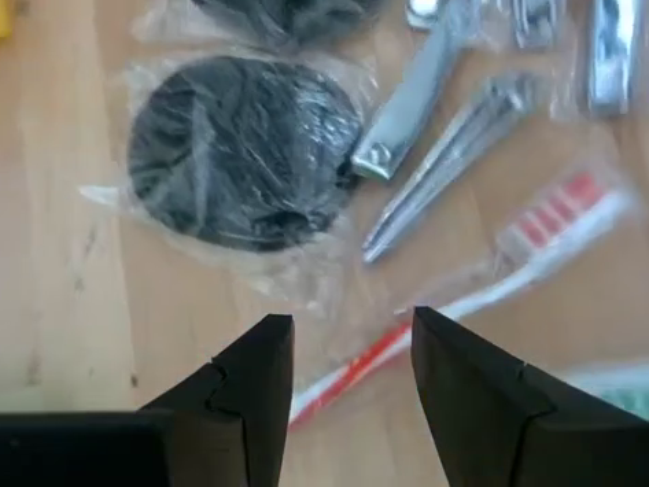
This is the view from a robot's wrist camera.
Getting the wrapped dark disc at (244, 147) to the red-bristled toothbrush at (531, 273) means moving it which way on screen, right or left?
right
If the gripper moves 0.1 m forward, will its fingertips overshoot the wrapped dark disc at (244, 147)? Return a boolean.
true
Direction in the image for moving the red-bristled toothbrush at (531, 273) to the wrapped dark disc at (244, 147)? Answer up or down.
up
Would the gripper fingertips undershoot the red-bristled toothbrush at (531, 273) given a forward move of 0.058 m? Return a boolean.
false
